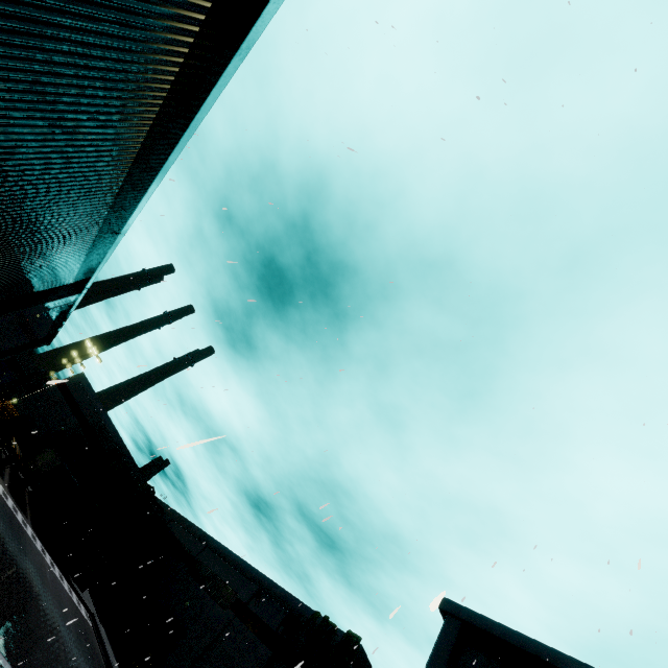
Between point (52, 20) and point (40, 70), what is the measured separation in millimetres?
346

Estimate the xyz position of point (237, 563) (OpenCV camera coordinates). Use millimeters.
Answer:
(-9286, 22036, 32125)

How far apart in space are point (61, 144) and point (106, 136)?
309mm

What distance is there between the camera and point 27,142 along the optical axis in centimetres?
227

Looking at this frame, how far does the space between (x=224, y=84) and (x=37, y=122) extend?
1245 mm

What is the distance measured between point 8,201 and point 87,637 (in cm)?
3443

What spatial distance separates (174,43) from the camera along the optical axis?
1.97m

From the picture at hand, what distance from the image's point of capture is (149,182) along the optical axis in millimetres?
2988

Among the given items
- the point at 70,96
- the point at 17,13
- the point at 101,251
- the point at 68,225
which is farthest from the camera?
the point at 101,251

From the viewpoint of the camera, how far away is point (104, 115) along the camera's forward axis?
231 cm

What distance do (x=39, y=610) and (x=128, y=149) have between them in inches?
999

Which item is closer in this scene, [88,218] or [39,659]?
[88,218]

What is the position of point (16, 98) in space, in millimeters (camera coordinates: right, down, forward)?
(-1809, -1340, 1901)

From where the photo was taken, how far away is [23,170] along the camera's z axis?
8.35ft

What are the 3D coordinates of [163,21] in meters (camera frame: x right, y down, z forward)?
(-0.92, -1.68, 1.80)

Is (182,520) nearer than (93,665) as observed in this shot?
No

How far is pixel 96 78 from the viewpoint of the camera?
1989mm

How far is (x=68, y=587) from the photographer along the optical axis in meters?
28.4

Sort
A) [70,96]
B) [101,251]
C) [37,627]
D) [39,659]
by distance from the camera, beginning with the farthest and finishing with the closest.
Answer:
[37,627]
[39,659]
[101,251]
[70,96]

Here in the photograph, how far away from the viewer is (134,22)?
1738 millimetres

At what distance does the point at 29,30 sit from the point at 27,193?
1774 millimetres

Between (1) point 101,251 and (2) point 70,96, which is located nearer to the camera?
(2) point 70,96

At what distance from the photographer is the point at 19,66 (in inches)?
67.7
